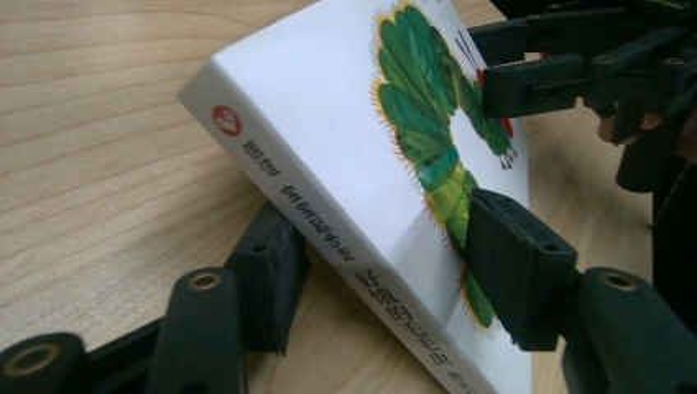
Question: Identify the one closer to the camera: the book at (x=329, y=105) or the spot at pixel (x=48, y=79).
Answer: The book at (x=329, y=105).

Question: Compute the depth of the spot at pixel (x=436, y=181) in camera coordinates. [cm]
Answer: 10 cm.

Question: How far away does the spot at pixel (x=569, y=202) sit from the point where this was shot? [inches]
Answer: 10 in.

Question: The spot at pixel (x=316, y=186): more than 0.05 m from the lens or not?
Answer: Yes.

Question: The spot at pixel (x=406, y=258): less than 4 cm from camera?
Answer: No.

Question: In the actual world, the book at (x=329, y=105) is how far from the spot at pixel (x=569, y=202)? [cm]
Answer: 23 cm.

